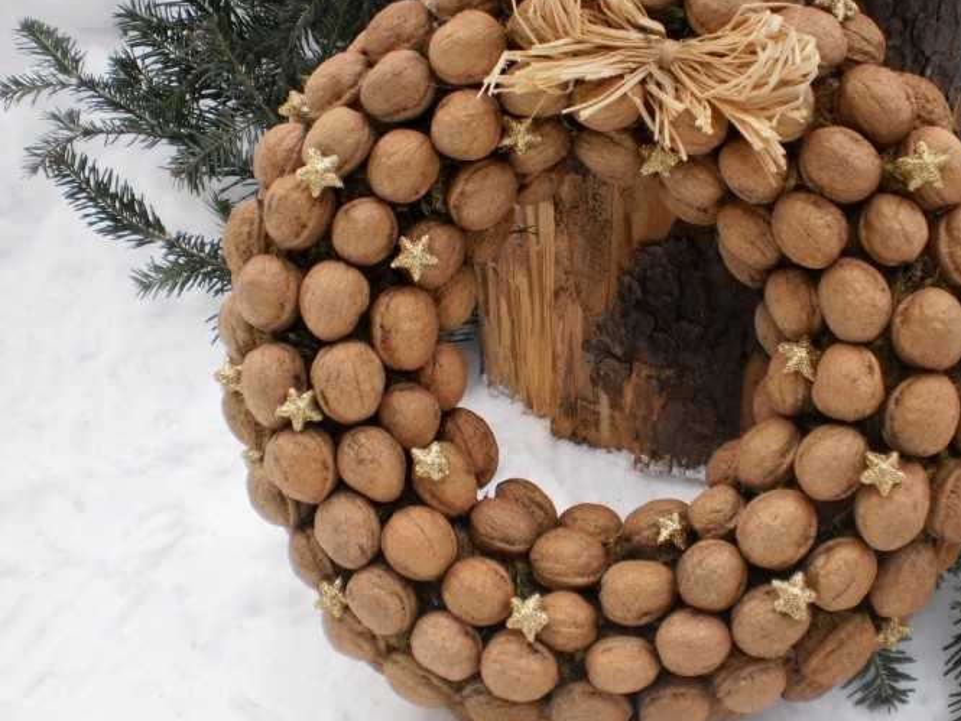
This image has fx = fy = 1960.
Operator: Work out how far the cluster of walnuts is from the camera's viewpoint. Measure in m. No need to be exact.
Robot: 0.83
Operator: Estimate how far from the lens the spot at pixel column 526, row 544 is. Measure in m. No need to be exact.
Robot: 0.86
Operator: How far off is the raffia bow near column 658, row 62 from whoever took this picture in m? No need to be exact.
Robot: 0.80
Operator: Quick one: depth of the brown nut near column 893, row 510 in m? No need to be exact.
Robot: 0.80
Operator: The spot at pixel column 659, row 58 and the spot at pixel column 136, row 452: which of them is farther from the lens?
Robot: spot at pixel column 136, row 452
